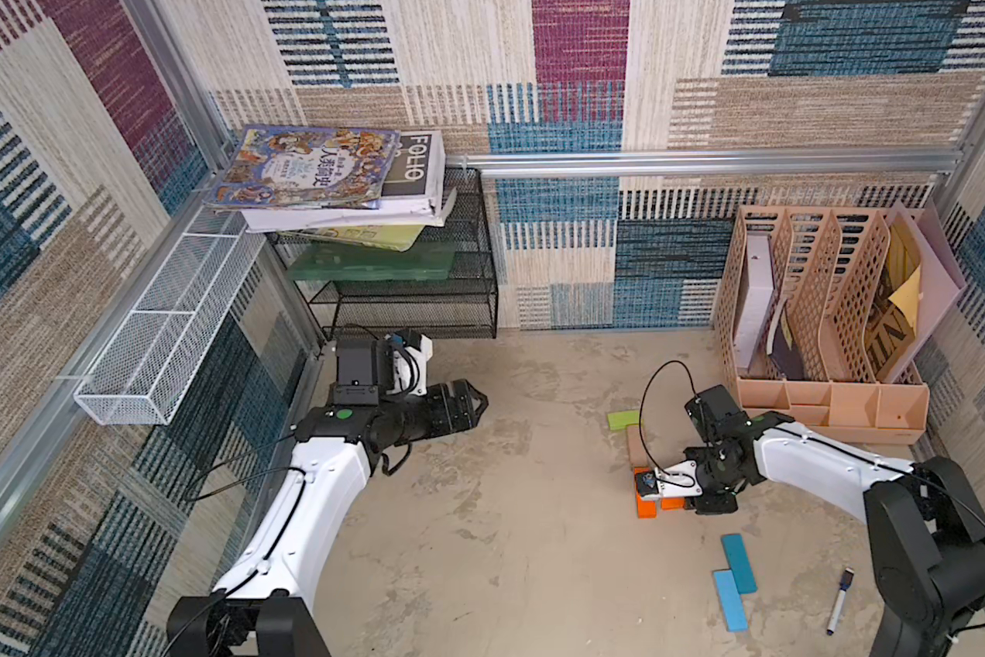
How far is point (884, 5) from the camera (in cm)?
80.1
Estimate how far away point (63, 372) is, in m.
0.651
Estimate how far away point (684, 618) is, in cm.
86.3
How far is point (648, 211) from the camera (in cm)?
106.1
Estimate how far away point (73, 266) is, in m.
0.671
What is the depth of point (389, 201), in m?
0.810
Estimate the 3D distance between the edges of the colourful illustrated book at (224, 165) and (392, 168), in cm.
23.7
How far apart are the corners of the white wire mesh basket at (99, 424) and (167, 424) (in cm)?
7.4
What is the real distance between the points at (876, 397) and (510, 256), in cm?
70.8
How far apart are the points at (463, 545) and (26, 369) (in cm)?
58.2
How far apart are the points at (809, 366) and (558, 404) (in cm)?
48.7
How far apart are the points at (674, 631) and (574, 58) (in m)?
0.841
